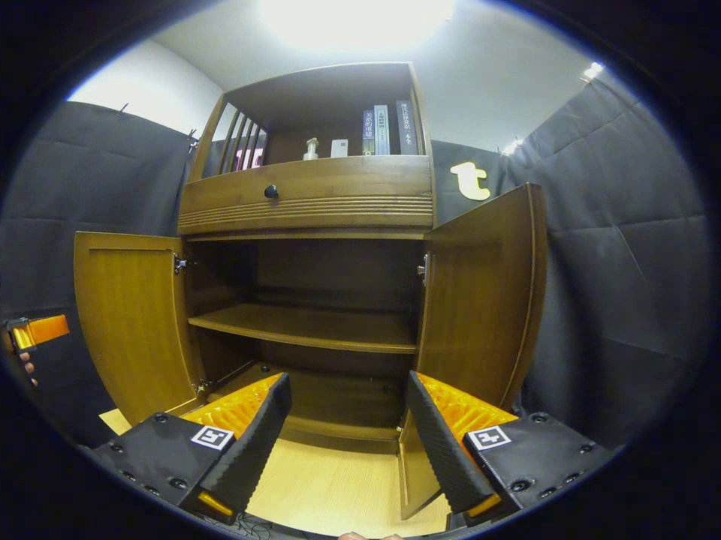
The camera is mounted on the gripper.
What's the z-distance of the wooden shoe cabinet near (x=308, y=202) from the camera? A rough figure will do. 35cm
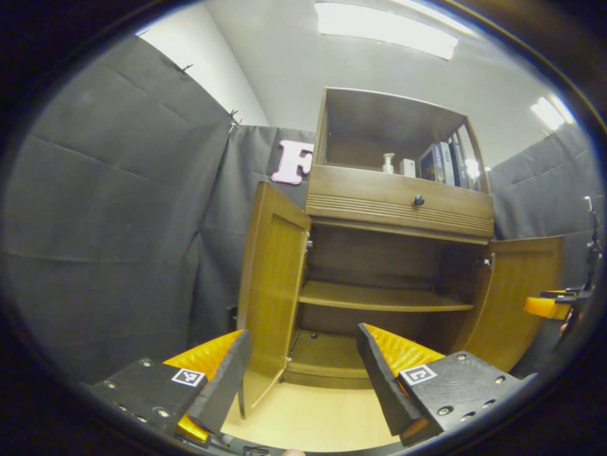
What's the z-distance of the wooden shoe cabinet near (x=400, y=209) from the camera? A rough figure will do. 48cm
